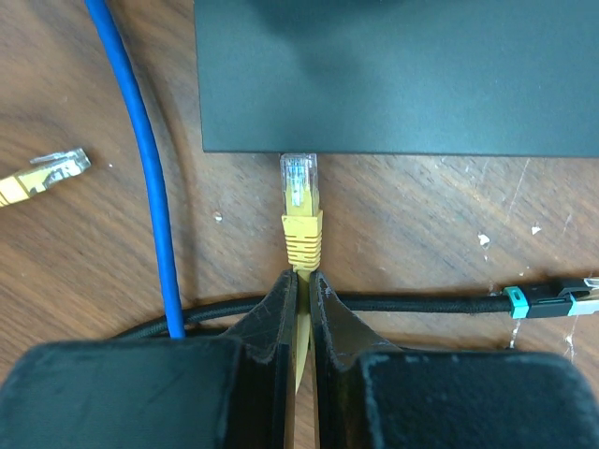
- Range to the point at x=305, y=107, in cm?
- Around 10.9cm.
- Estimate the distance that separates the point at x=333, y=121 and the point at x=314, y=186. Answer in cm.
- Around 2.7cm.
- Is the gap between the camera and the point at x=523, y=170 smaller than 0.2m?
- Yep.
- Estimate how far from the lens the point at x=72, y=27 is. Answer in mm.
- Around 130mm.
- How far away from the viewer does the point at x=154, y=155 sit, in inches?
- Around 5.3in.
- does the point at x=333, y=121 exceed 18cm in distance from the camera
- Nope.
